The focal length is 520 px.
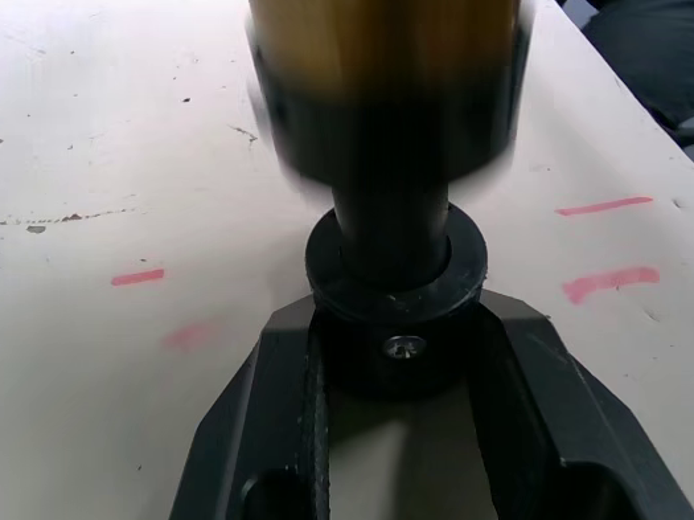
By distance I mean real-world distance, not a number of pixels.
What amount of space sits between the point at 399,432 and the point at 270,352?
0.029 m

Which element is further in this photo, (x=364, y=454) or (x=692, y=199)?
(x=692, y=199)

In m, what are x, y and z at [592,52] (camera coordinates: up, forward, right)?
(0.066, 0.163, 0.078)

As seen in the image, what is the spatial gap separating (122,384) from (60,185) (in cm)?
6.2

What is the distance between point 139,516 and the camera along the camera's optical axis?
3.20 inches

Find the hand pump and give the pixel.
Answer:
[386, 37]

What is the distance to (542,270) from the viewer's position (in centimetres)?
11.1

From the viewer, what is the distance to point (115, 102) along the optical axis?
0.149 m

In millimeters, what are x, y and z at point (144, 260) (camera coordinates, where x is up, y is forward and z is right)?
(0, 114, -45)

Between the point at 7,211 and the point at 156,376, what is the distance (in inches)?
2.52

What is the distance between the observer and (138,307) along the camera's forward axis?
0.107 meters

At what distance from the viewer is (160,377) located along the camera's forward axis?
9.7cm

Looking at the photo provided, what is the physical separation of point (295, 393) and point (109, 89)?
0.127 metres

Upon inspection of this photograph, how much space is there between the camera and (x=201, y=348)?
0.101 metres

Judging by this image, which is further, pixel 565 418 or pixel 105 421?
pixel 105 421

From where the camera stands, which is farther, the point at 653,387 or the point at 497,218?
the point at 497,218

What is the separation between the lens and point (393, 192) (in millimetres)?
62

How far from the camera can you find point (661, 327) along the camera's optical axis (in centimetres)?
10.3
